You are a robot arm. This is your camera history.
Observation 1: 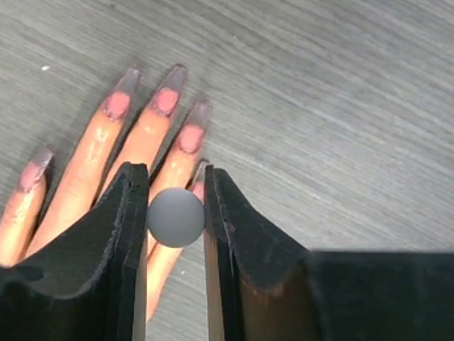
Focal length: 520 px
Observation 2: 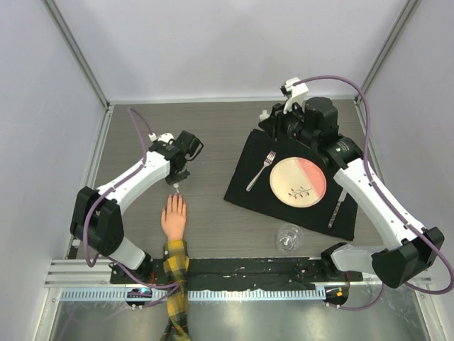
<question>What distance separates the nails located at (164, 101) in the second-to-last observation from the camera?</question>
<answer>approximately 22.6 centimeters</answer>
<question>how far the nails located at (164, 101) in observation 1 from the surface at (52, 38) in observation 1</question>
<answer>approximately 5.9 centimeters</answer>
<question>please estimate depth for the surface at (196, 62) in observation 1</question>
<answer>approximately 22.9 centimeters</answer>
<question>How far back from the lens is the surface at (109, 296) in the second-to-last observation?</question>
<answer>approximately 7.0 centimeters</answer>
